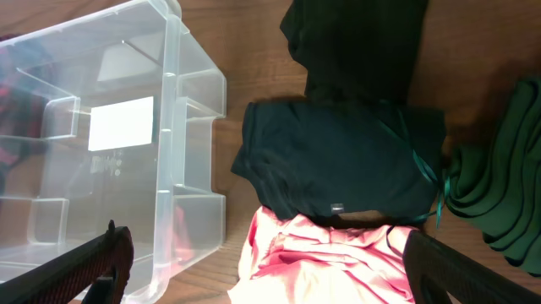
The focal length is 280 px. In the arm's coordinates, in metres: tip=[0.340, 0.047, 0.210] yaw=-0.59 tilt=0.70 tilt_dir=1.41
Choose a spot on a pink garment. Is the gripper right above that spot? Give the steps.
Pink garment: pixel (308, 263)
Spot straight below the gripper: (333, 221)
Gap right in the picture ≈ -0.023 m
Gap up in the picture ≈ -0.038 m
Picture right, in the arm's axes = (cos(yaw), sin(yaw)) = (cos(-0.59), sin(-0.59)) = (0.831, -0.556)
Picture up, in the arm's axes = (-sin(yaw), cos(yaw)) = (0.556, 0.831)
Move = gap right × picture right + gap up × picture up = -0.023 × (0.831, -0.556) + (-0.038) × (0.556, 0.831) = (-0.040, -0.019) m
New position = tip + move = (0.340, 0.047) + (-0.040, -0.019) = (0.300, 0.028) m
Length of the move = √((-0.040)² + (-0.019)²) = 0.044 m
Lined up (within 0.02 m)? 0.044 ≥ 0.02, so no
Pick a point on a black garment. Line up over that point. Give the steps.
Black garment: pixel (353, 37)
Spot straight below the gripper: (333, 221)
Gap right in the picture ≈ 0.030 m
Gap up in the picture ≈ 0.174 m
Picture right, in the arm's axes = (cos(yaw), sin(yaw)) = (cos(-0.59), sin(-0.59)) = (0.831, -0.556)
Picture up, in the arm's axes = (-sin(yaw), cos(yaw)) = (0.556, 0.831)
Move = gap right × picture right + gap up × picture up = 0.030 × (0.831, -0.556) + 0.174 × (0.556, 0.831) = (0.122, 0.128) m
New position = tip + move = (0.340, 0.047) + (0.122, 0.128) = (0.462, 0.175) m
Length of the move = √(0.122² + 0.128²) = 0.177 m
Lined up already (within 0.02 m)? 0.177 ≥ 0.02, so no
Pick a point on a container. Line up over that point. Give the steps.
Container: pixel (113, 80)
Spot straight below the gripper: (333, 221)
Gap right in the picture ≈ -0.308 m
Gap up in the picture ≈ 0.194 m
Picture right, in the arm's axes = (cos(yaw), sin(yaw)) = (cos(-0.59), sin(-0.59)) = (0.831, -0.556)
Picture up, in the arm's axes = (-sin(yaw), cos(yaw)) = (0.556, 0.831)
Move = gap right × picture right + gap up × picture up = -0.308 × (0.831, -0.556) + 0.194 × (0.556, 0.831) = (-0.148, 0.332) m
New position = tip + move = (0.340, 0.047) + (-0.148, 0.332) = (0.192, 0.379) m
Length of the move = √((-0.148)² + 0.332²) = 0.363 m
Lined up already (within 0.02 m)? 0.363 ≥ 0.02, so no
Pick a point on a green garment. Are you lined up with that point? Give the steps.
Green garment: pixel (494, 176)
Spot straight below the gripper: (333, 221)
Gap right in the picture ≈ 0.130 m
Gap up in the picture ≈ 0.040 m
Picture right, in the arm's axes = (cos(yaw), sin(yaw)) = (cos(-0.59), sin(-0.59)) = (0.831, -0.556)
Picture up, in the arm's axes = (-sin(yaw), cos(yaw)) = (0.556, 0.831)
Move = gap right × picture right + gap up × picture up = 0.130 × (0.831, -0.556) + 0.040 × (0.556, 0.831) = (0.130, -0.039) m
New position = tip + move = (0.340, 0.047) + (0.130, -0.039) = (0.470, 0.008) m
Length of the move = √(0.130² + (-0.039)²) = 0.136 m
Lined up (within 0.02 m)? 0.136 ≥ 0.02, so no
